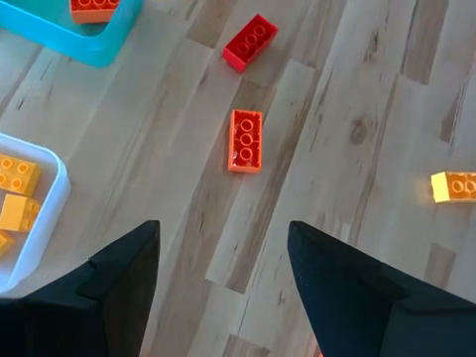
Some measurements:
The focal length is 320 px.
If the small yellow block at (x=457, y=186) tows the red block at (x=256, y=35) behind it, which way is the pair heading in the image, right or left?
Answer: right
In a NumPy image array indexed as img[row, col] with row 0 at the top, is the row index of the red block at (x=256, y=35) larger than that of the small yellow block at (x=457, y=186)?
Answer: no
If things can only be pushed rightward in the camera's view, which of the red block at (x=256, y=35) or the small yellow block at (x=457, y=186) should be pushed to widen the gap between them?
Answer: the small yellow block
In a top-to-bottom list of what's in the photo, would the red block at (x=256, y=35) be placed after the small yellow block at (x=457, y=186)?
Answer: no
